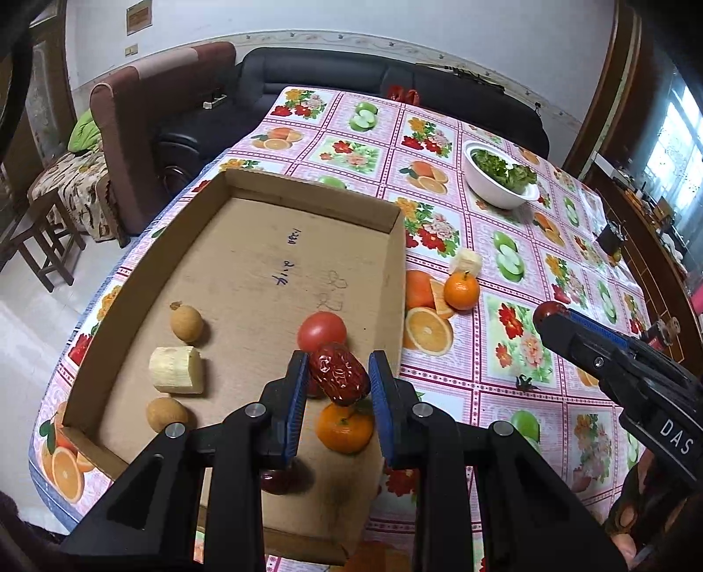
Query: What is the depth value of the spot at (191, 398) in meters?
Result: 0.161 meters
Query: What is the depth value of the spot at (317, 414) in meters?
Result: 0.171 meters
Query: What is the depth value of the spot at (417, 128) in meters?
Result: 0.431 meters
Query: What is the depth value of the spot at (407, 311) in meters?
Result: 0.238 meters
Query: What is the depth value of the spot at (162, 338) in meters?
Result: 0.183 meters
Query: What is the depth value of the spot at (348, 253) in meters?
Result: 0.264 meters
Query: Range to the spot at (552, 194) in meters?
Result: 0.427 meters
